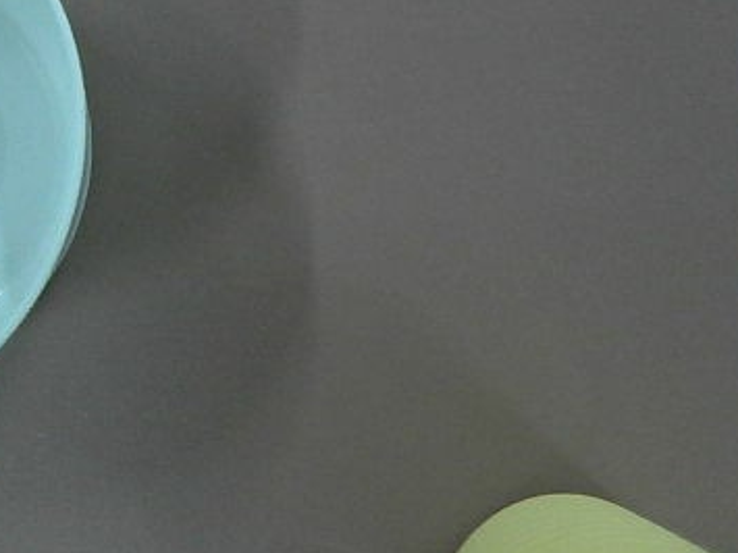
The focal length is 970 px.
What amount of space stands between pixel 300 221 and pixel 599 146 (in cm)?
7.0

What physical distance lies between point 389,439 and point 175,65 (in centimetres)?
9.7

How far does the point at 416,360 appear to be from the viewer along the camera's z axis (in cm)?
22.0

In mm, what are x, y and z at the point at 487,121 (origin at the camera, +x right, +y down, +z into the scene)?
(27, -35, 218)

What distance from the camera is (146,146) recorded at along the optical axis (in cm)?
21.7

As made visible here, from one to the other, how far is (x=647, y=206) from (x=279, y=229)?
84 millimetres

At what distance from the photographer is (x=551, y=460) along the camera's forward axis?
0.221m

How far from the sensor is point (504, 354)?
22.0 centimetres

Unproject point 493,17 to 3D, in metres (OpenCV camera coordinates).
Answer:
(0.028, -0.059, 0.216)

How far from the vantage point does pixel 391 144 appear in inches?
8.56

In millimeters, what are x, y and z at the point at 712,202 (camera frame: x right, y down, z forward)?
(78, -17, 219)

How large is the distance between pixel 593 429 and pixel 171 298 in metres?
0.099

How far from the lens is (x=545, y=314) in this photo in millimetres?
220

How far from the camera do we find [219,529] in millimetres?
222

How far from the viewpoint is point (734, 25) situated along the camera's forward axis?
0.711 ft

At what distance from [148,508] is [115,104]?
91 millimetres

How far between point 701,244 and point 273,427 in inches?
4.14

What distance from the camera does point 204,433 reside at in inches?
8.68
